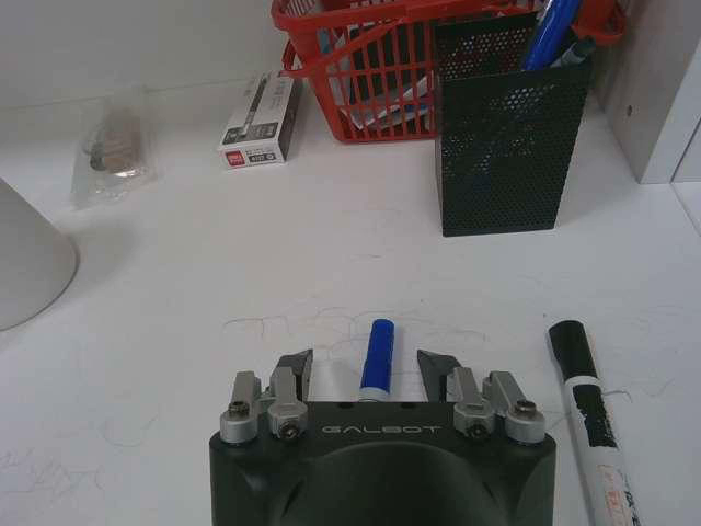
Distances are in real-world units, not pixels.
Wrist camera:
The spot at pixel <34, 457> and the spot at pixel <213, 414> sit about 4.1 inches from each other.
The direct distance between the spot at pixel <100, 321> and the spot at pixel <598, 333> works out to 12.4 inches.
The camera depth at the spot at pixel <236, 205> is 14.0 inches.
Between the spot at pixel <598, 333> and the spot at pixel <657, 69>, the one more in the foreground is the spot at pixel <598, 333>.
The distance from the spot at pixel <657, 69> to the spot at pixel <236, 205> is 12.1 inches.
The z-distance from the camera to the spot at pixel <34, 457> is 9.4 inches.
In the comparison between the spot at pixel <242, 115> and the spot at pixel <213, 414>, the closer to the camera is the spot at pixel <213, 414>.
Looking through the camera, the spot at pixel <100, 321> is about 11.7 inches away.
